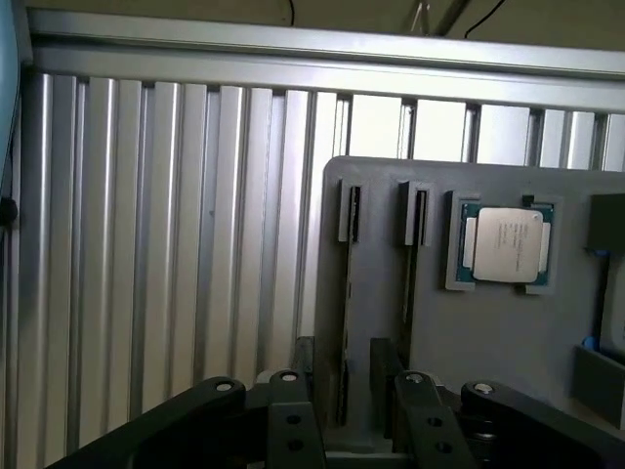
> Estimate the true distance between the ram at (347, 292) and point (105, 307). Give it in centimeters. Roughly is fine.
Going straight from the ram at (347, 292) to point (105, 307) covers 15 centimeters.
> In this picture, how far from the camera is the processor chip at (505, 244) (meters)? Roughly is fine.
Measured from the camera, the processor chip at (505, 244) is 0.22 meters away.
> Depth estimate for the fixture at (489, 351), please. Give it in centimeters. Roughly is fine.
The fixture at (489, 351) appears at a camera distance of 24 centimeters.
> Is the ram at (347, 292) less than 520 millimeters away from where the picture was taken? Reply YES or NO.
YES.
